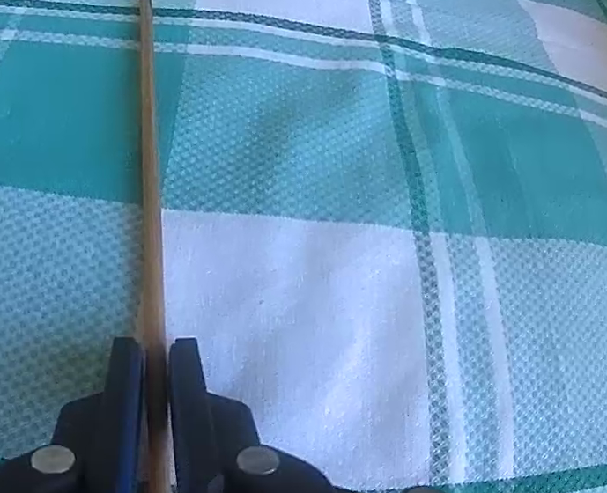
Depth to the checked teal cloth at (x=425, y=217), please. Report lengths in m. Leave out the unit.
0.169

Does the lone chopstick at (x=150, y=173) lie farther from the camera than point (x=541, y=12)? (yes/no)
no

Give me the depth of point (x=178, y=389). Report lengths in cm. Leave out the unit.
9.7

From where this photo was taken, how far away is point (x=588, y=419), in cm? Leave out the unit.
14.4

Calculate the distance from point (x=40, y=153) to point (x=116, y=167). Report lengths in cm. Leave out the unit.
2.5

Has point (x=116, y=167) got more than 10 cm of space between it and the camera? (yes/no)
yes

